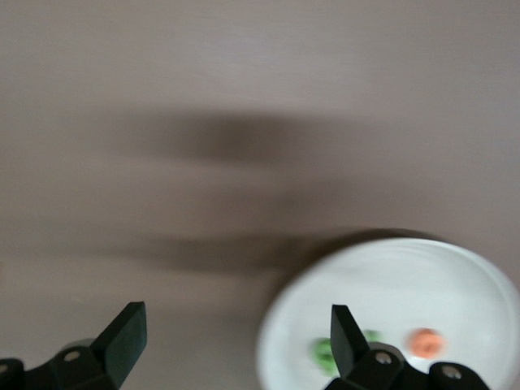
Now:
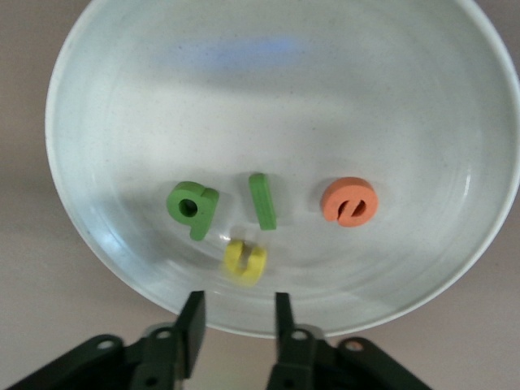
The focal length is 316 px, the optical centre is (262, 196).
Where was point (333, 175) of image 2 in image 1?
[415, 328]
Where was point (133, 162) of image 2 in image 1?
[296, 329]
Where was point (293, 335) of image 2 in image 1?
on the gripper
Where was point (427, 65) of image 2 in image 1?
[463, 274]
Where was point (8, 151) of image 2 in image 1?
[205, 326]
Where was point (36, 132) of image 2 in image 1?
[230, 313]
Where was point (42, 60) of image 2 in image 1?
[250, 276]
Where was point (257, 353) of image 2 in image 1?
out of view
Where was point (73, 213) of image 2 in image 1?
[263, 368]
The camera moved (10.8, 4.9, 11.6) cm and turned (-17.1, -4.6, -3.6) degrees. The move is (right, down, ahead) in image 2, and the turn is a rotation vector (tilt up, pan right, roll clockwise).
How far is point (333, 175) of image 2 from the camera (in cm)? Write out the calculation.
Same point in image 1: (415, 328)
Lens distortion: small
With the camera's turn undone = (415, 328) rotated by (17.1, 4.6, 3.6) degrees = (428, 239)
Shift in x = 428 - 333 = 95 px
Pixels from centre = 428 - 262 = 166 px
Depth = (focal length * move right - pixels from centre * move ahead) / shift = (316 * 10.8 - 166 * 11.6) / 95 = (3412.8 - 1925.6) / 95 = 1487.2 / 95 = 15.7 cm
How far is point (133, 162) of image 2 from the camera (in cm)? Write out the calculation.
Same point in image 1: (296, 329)
Lens distortion: small
With the camera's turn undone = (296, 329) rotated by (17.1, 4.6, 3.6) degrees = (313, 231)
Shift in x = 313 - 133 = 180 px
Pixels from centre = 313 - 262 = 51 px
Depth = (focal length * move right - pixels from centre * move ahead) / shift = (316 * 10.8 - 51 * 11.6) / 180 = (3412.8 - 591.6) / 180 = 2821.2 / 180 = 15.7 cm
